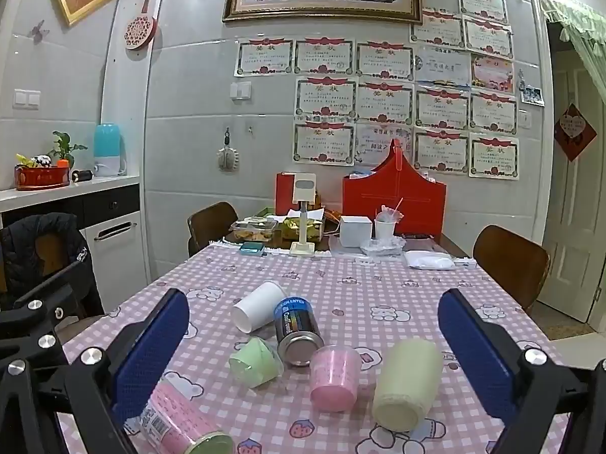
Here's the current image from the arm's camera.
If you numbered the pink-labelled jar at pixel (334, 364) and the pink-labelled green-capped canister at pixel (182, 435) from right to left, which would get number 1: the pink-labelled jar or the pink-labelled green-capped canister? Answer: the pink-labelled jar
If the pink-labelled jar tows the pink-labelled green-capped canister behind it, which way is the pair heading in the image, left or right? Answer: right
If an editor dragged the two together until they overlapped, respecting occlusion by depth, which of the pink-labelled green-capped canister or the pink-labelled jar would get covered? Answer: the pink-labelled jar
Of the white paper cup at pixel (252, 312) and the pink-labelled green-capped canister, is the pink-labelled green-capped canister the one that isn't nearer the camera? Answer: no
